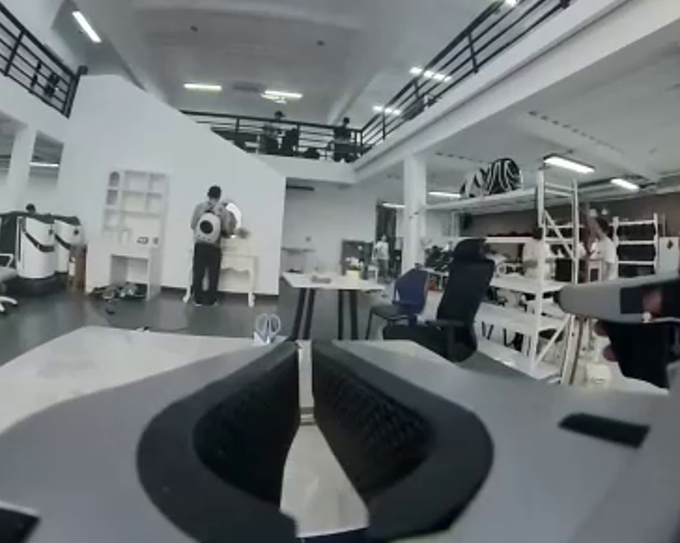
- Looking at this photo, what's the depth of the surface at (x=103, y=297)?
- About 2.96m
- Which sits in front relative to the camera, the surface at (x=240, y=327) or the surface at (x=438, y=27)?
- The surface at (x=240, y=327)
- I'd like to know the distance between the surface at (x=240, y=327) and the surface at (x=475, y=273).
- About 2.36m
